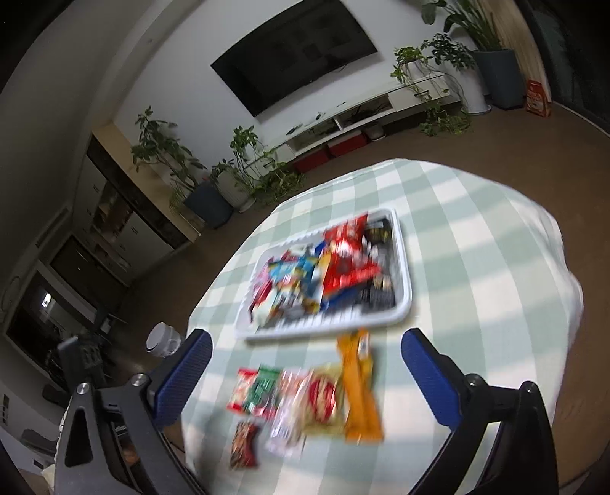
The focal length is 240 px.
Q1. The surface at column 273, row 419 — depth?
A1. 238 millimeters

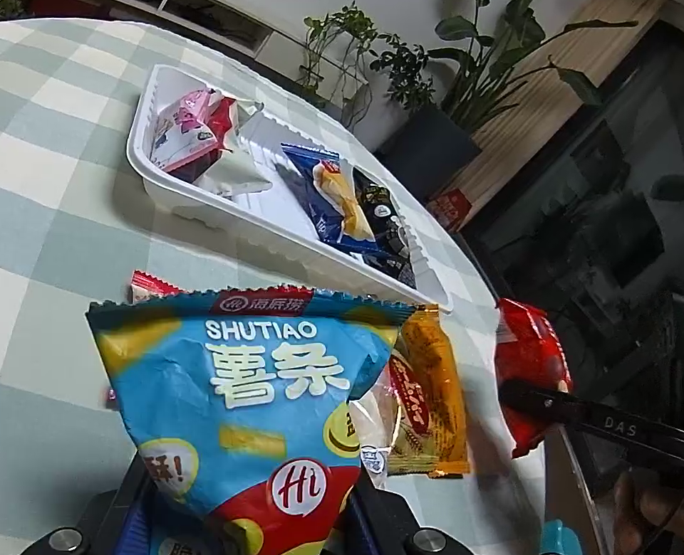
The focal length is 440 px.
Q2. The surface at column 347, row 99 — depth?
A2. 2111 millimeters

